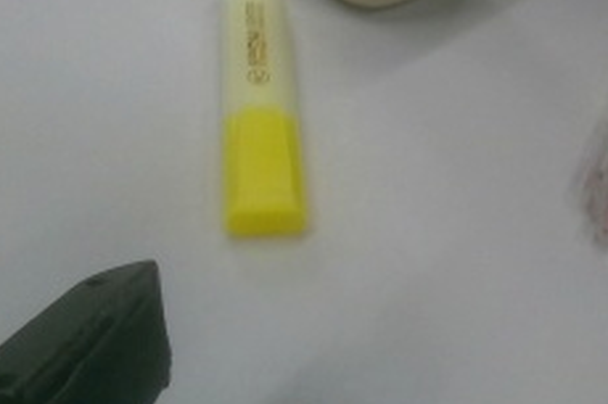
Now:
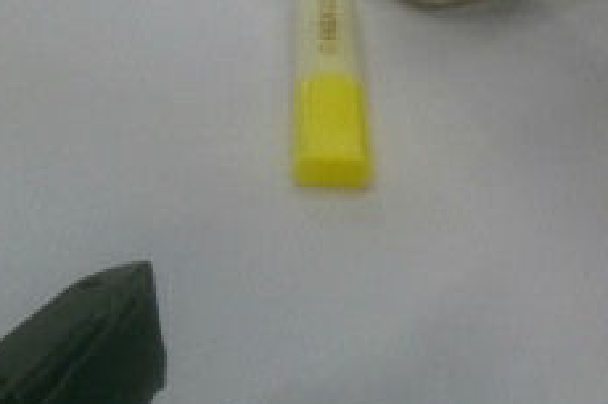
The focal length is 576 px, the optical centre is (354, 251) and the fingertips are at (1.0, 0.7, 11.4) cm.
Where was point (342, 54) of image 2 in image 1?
[272, 81]
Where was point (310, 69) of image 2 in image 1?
[239, 103]
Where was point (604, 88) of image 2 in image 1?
[550, 95]
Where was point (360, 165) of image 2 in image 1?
[295, 214]
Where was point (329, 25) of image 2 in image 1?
[257, 47]
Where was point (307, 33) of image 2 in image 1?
[235, 57]
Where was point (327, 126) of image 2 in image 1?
[258, 172]
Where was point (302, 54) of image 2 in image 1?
[230, 83]
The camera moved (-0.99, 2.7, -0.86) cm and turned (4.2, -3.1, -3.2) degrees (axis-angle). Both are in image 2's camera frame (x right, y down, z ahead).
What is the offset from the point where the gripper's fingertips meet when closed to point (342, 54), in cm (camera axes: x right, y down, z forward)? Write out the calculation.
Match in image 1: (272, 81)
Lens distortion: small
With the camera's turn undone = (272, 81) rotated by (-4.2, 3.1, 3.2) degrees = (313, 124)
Parallax in y = 124 - 54 = 70 px
Pixels from centre = 124 - 251 = -127 px
Depth = (focal length * move down - pixels from centre * move ahead) / parallax = (576 * 2.7 - (-127) * (-0.86)) / 70 = (1555.2 - 109.22) / 70 = 1445.98 / 70 = 20.7 cm
Right of the camera = (x - centre x) * depth / focal length = (342 - 354) * 20.7 / 576 = -0.4 cm
Down from the camera = (y - centre y) * depth / focal length = (54 - 251) * 20.7 / 576 = -7.1 cm
From the fingertips = (right, down, depth) - fingertips = (-0.4, -7.1, 20.7) - (1.0, 0.7, 11.4) = (-1.4, -7.8, 9.3) cm
Between the fingers? no
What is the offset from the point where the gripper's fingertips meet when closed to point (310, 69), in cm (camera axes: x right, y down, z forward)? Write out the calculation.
Match in image 1: (239, 103)
Lens distortion: small
With the camera's turn undone = (239, 103) rotated by (-4.2, 3.1, 3.2) degrees = (280, 143)
Parallax in y = 143 - 69 = 74 px
Pixels from centre = 143 - 251 = -108 px
Depth = (focal length * move down - pixels from centre * move ahead) / parallax = (576 * 2.7 - (-108) * (-0.86)) / 74 = (1555.2 - 92.88) / 74 = 1462.32 / 74 = 19.8 cm
Right of the camera = (x - centre x) * depth / focal length = (310 - 354) * 19.8 / 576 = -1.5 cm
Down from the camera = (y - centre y) * depth / focal length = (69 - 251) * 19.8 / 576 = -6.3 cm
From the fingertips = (right, down, depth) - fingertips = (-1.5, -6.3, 19.8) - (1.0, 0.7, 11.4) = (-2.5, -7.0, 8.4) cm
Between the fingers? no
